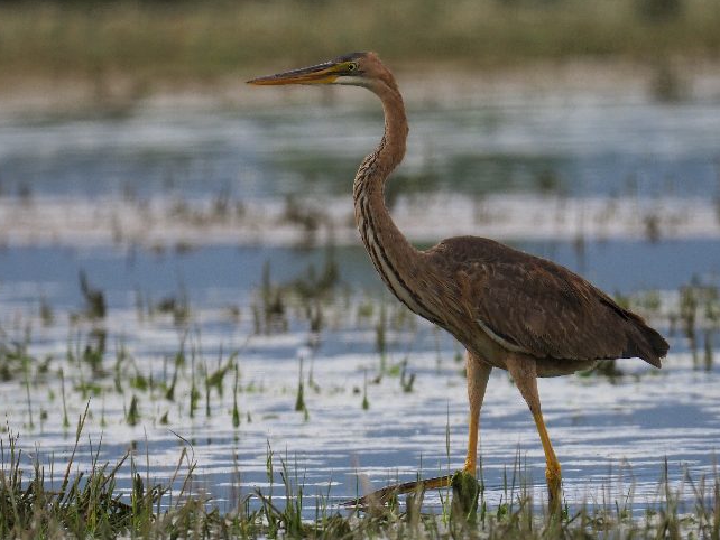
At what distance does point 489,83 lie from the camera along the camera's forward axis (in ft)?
183

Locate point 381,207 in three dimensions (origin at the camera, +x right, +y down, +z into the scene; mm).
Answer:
(84, -240, 15188)

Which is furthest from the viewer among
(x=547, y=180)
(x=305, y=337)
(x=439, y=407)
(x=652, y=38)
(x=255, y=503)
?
(x=652, y=38)

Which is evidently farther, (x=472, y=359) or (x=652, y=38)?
(x=652, y=38)

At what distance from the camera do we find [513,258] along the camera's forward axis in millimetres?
15737

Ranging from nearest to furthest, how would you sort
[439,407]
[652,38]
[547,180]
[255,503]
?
[255,503]
[439,407]
[547,180]
[652,38]

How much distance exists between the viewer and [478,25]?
196 ft

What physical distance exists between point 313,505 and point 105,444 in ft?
9.82

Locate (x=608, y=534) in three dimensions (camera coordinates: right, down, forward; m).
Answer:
(0.79, 0.85, 12.57)

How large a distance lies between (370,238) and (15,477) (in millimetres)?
2374

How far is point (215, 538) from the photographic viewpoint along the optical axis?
12435mm

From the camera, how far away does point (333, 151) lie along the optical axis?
1735 inches

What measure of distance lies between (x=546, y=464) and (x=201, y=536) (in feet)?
9.53

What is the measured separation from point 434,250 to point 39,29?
44.5 metres

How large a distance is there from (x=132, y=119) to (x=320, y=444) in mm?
36502

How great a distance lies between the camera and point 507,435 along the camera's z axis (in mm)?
17970

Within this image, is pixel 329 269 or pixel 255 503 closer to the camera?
pixel 255 503

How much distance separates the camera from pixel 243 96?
181 ft

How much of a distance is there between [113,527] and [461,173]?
87.7 feet

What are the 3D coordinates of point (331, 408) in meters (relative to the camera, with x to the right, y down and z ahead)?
(-0.14, 0.68, 19.22)

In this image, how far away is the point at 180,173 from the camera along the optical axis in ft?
135

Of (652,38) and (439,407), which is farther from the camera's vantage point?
(652,38)

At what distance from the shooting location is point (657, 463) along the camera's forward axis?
16363 millimetres
